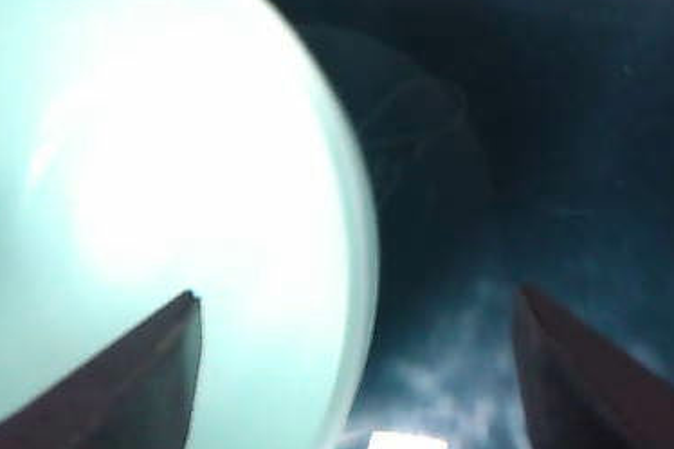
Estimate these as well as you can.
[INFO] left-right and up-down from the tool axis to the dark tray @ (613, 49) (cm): 5.1 right and 2.7 up
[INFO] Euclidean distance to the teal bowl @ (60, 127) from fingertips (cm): 9.8
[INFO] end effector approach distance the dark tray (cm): 5.2
